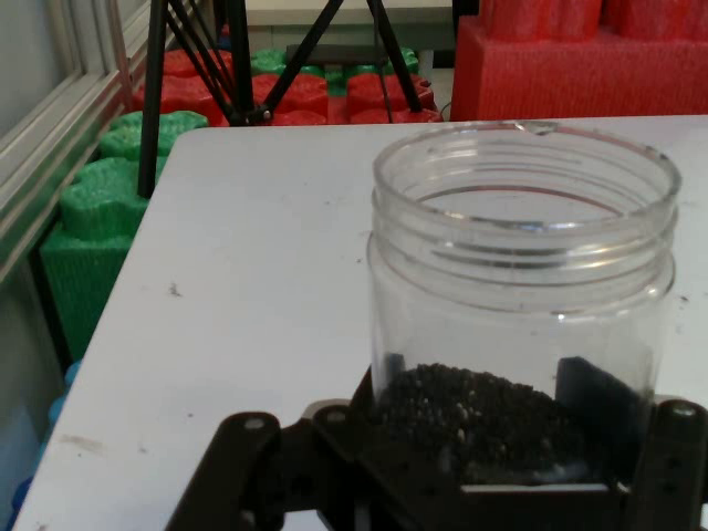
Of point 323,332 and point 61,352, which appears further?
point 61,352

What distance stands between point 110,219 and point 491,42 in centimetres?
44.2

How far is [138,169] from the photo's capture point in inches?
25.85

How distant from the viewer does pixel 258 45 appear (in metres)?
1.174

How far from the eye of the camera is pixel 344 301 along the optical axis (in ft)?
1.380

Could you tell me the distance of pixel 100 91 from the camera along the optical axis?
842 mm

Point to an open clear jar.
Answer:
[522,287]

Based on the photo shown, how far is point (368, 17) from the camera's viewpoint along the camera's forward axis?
1163 millimetres

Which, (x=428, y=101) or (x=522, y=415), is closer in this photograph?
(x=522, y=415)

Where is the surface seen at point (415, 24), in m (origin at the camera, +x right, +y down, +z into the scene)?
(0.107, -0.419, 1.167)

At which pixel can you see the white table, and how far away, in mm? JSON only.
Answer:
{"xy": [254, 278], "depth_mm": 444}

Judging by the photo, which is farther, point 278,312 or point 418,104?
point 418,104

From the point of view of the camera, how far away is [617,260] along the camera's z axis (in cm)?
11.4

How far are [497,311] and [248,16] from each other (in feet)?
3.817

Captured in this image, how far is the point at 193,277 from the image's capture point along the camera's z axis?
1.459 feet

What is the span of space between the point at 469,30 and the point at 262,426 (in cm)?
73.9

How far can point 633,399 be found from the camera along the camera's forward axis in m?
0.125

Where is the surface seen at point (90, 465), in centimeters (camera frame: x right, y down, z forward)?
(-12.0, 9.1, 30.8)

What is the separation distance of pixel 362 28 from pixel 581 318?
3.714 ft
